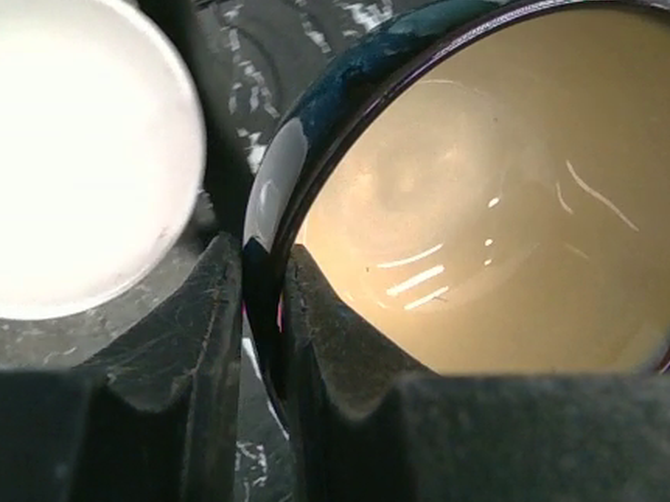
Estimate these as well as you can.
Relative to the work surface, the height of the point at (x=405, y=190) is 0.17 metres.
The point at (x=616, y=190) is 0.19 metres above the work surface.
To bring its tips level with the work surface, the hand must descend 0.16 metres.
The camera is 0.29 metres above the work surface.
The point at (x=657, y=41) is 0.22 metres above the work surface.
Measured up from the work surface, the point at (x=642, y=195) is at 0.20 metres.
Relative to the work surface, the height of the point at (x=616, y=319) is 0.19 metres.
